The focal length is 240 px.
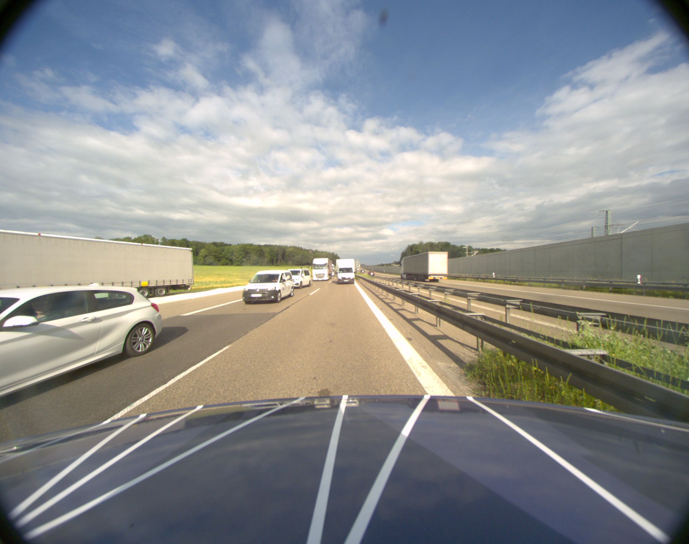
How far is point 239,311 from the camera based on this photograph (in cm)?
1100

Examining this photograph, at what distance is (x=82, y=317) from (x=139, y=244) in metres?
16.5

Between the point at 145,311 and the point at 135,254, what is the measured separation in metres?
16.3

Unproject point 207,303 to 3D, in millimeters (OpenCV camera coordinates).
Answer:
(-8119, 1708, 14228)

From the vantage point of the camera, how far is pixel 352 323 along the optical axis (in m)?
7.79

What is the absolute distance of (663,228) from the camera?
62.2 feet

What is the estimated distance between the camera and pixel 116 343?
425 centimetres

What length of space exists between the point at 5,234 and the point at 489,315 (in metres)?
22.0

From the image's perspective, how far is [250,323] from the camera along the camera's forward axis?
823 cm

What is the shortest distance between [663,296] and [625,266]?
8.49 m

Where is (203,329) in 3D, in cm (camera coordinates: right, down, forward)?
(-448, 172, 760)

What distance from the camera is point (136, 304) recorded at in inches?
195

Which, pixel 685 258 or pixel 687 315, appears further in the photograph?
pixel 685 258

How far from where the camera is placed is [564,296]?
48.6 feet

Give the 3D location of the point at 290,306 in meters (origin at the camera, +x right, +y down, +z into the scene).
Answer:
(-2.73, 1.58, 11.99)

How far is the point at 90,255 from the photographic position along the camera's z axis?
48.3 ft

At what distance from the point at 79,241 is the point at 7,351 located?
16.5m

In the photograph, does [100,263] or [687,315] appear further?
[100,263]

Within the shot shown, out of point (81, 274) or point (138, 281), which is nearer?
point (81, 274)

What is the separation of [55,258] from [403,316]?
1872 centimetres

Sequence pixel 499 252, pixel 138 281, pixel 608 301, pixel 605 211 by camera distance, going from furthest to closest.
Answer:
pixel 605 211 → pixel 499 252 → pixel 138 281 → pixel 608 301

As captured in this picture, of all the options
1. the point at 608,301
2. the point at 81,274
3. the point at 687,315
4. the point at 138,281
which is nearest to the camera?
the point at 687,315

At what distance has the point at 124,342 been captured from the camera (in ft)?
14.4
